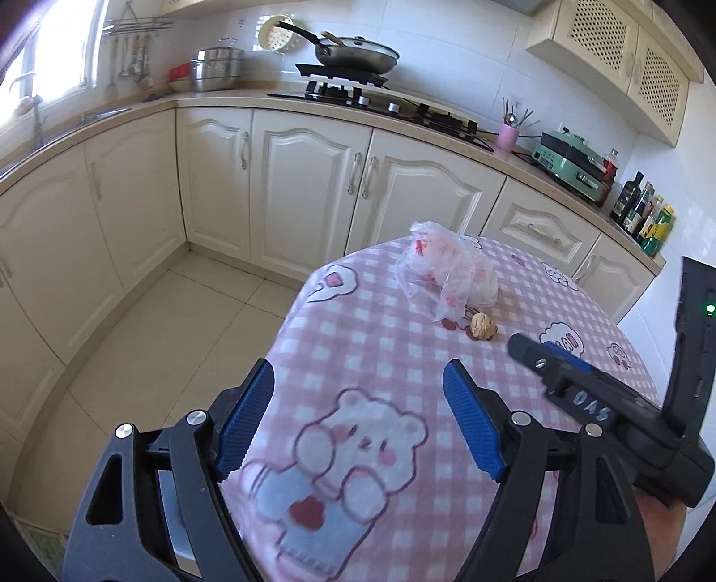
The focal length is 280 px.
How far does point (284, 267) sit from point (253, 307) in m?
0.217

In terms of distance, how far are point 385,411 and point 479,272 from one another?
0.546ft

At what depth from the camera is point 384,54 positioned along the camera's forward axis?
2.373ft

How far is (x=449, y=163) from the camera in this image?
697 mm

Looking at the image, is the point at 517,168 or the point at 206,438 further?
the point at 517,168

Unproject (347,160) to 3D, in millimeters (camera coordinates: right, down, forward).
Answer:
(-31, -396, 775)

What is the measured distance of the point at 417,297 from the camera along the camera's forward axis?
26.0 centimetres

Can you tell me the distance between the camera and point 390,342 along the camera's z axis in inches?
8.74

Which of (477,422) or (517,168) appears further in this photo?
(517,168)

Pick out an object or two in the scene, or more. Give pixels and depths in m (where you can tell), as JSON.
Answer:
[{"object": "stacked steel steamer pot", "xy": [218, 70]}, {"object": "lidded steel frying pan", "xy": [356, 54], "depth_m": 0.706}, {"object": "pink utensil cup", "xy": [508, 135], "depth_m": 0.893}, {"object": "mint-green electric cooker", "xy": [571, 164], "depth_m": 0.666}]

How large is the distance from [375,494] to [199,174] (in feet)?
3.941

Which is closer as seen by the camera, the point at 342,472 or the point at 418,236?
the point at 342,472

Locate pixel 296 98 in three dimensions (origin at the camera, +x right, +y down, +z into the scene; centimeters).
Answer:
(-19.9, -62.2, 72.0)

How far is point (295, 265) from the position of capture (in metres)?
1.111

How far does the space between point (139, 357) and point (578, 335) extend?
49.20 inches

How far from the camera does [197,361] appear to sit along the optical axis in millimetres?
864

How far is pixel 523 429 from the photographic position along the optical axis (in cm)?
6.5

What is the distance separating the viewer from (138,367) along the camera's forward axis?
2.497ft
